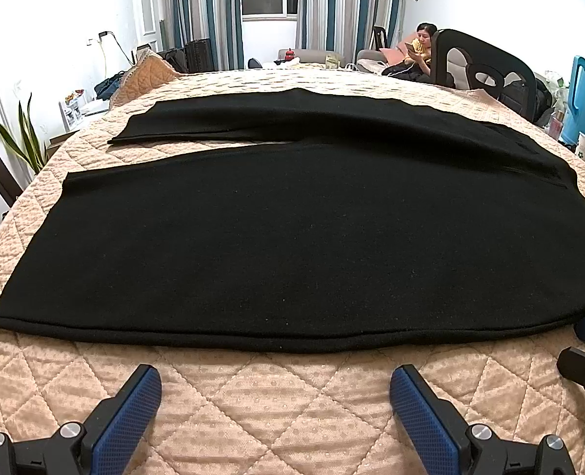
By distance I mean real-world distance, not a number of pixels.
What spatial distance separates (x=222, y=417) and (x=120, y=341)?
0.055m

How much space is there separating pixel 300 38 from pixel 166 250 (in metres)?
4.090

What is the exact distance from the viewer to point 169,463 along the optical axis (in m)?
0.073

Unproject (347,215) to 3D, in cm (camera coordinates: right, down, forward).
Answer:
(3.2, -1.3, 17.5)

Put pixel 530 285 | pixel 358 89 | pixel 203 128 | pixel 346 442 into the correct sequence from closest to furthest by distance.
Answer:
1. pixel 346 442
2. pixel 530 285
3. pixel 203 128
4. pixel 358 89

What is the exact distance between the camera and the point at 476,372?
10.2 centimetres

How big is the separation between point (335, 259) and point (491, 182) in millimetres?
191

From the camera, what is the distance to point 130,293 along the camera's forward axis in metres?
0.125

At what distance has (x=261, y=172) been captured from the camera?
0.209 meters

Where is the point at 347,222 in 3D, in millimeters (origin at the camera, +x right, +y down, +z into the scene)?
(31, -9, 170)

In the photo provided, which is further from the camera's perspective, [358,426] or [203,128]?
[203,128]

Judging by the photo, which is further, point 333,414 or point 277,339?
point 277,339

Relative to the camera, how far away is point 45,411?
77 mm

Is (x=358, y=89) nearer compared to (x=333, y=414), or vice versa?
(x=333, y=414)

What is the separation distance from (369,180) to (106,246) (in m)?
0.177

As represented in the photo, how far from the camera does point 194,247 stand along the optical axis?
5.89 inches

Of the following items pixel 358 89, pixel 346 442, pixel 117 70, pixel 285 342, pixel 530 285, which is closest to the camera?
pixel 346 442

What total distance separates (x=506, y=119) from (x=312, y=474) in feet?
2.184

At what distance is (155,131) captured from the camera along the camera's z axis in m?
0.274

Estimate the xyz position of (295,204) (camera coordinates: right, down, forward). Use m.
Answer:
(0.002, -0.020, 0.181)

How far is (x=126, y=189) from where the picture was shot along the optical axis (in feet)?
0.638

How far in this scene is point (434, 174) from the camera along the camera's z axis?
8.82 inches

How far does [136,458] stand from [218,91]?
43.8cm
